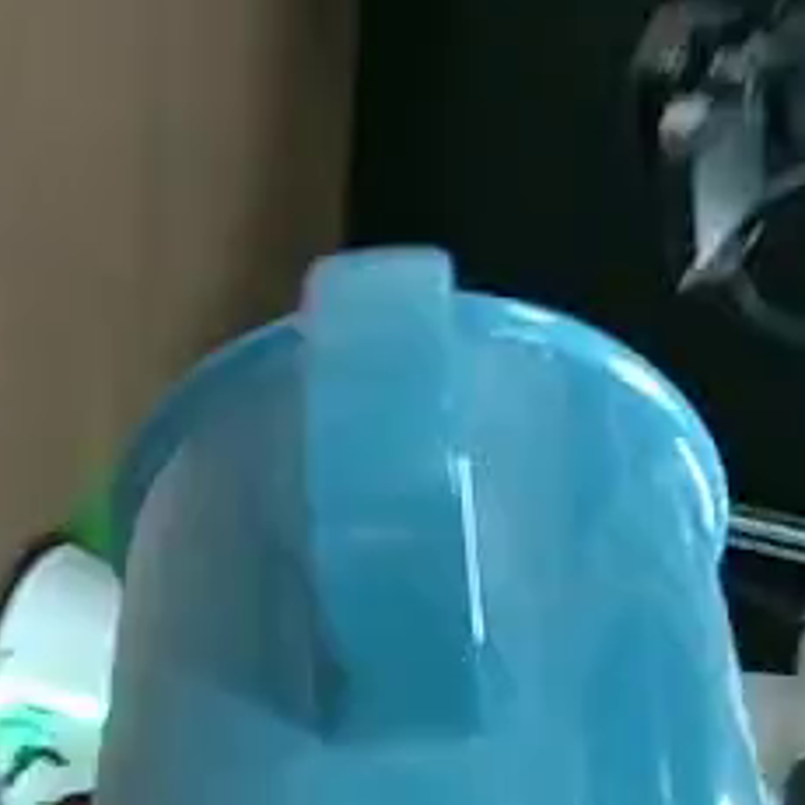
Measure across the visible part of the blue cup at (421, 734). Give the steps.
Real size ≈ 6.2 cm
Opposite edges: (114, 696), (757, 777)
Size in pixels = √((757 − 114)² + (777 − 696)²) = 648 px
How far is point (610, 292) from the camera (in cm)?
150.7
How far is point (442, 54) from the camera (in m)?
1.42
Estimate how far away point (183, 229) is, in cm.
114.1
